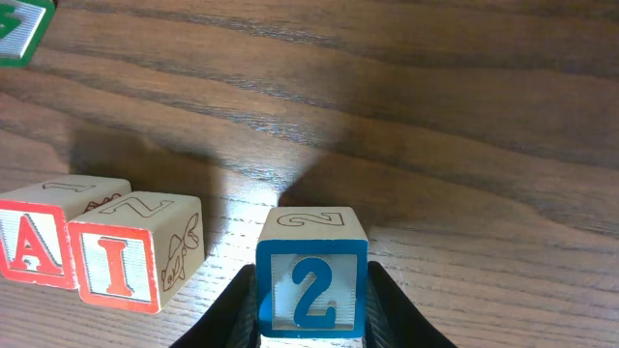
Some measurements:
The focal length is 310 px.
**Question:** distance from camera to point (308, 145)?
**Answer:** approx. 0.108 m

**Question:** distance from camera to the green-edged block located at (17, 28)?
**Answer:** approx. 0.106 m

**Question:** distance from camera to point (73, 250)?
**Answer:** approx. 0.099 m

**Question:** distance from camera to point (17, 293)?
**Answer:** approx. 0.152 m

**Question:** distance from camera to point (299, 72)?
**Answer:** approx. 0.103 m

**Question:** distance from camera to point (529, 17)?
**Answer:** approx. 0.088 m

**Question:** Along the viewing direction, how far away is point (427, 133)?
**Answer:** approx. 0.101 m

